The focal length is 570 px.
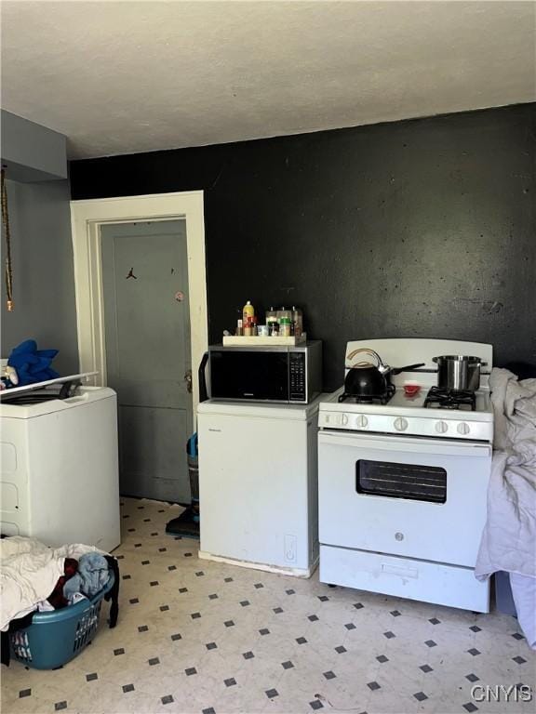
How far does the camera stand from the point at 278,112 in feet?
9.05

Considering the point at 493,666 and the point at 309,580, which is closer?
the point at 493,666

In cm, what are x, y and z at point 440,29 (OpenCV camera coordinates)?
(58, -110, 192)

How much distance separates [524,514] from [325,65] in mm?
1905

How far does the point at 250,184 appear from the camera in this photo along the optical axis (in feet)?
10.7

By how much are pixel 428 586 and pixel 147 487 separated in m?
2.07

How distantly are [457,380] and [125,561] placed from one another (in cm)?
193

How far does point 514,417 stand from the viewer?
2514 millimetres

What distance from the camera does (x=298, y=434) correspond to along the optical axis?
9.06ft

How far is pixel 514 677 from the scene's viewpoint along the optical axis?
2104mm

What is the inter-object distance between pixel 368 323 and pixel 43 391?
5.70 feet

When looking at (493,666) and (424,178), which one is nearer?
(493,666)

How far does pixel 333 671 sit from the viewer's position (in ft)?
7.06

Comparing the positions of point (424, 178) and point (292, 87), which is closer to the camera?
point (292, 87)

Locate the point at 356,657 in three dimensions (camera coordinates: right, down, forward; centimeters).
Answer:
(35, 117, 223)

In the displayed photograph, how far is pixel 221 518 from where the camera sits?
2980 mm

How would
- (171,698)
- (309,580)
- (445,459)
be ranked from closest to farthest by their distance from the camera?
(171,698), (445,459), (309,580)

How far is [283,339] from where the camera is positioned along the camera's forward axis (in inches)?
116

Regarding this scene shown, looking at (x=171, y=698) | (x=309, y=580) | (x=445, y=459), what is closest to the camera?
(x=171, y=698)

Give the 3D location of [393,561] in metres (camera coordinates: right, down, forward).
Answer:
(0.55, 0.91, 2.53)

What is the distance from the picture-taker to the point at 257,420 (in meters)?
2.84

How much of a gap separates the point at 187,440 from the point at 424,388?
1602mm

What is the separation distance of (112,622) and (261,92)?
2.36 meters
